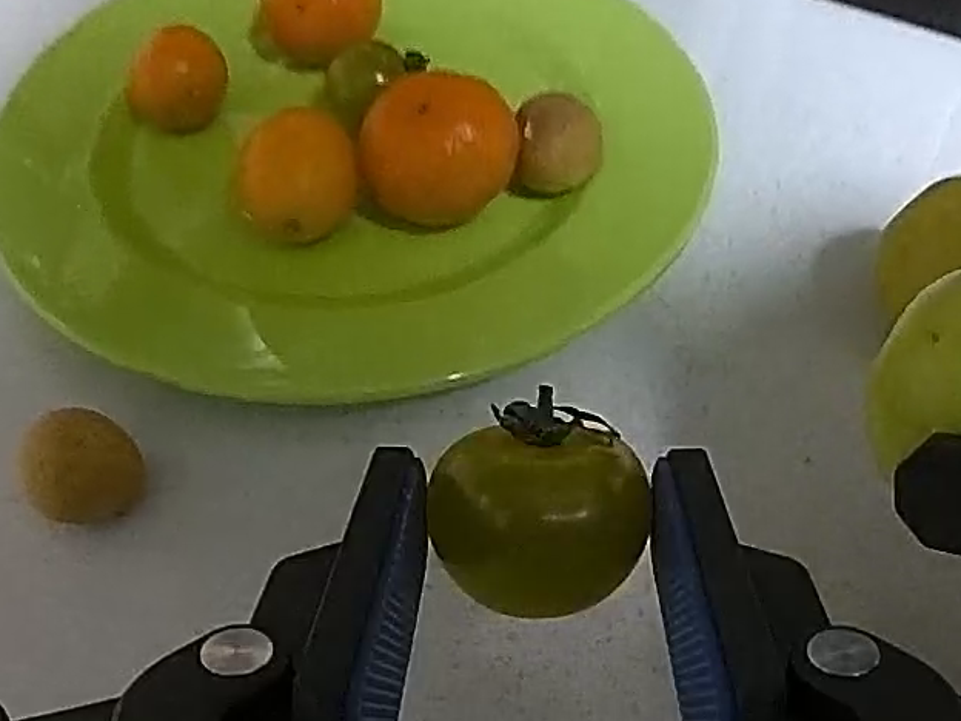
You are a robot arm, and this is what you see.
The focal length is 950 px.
breadth of the small green tomato: 0.029 m.
depth at the small green tomato: 0.112 m.
